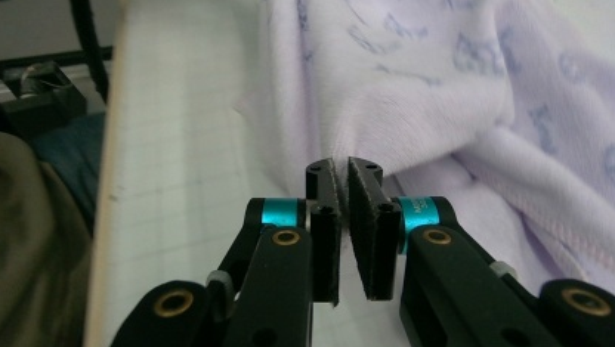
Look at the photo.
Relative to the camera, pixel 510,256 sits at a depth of 0.160 meters.
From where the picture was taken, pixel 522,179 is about 0.168 meters away.
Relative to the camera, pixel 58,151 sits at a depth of 0.310 meters.
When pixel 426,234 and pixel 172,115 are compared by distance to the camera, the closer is pixel 426,234.
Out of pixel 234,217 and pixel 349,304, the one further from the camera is pixel 234,217.
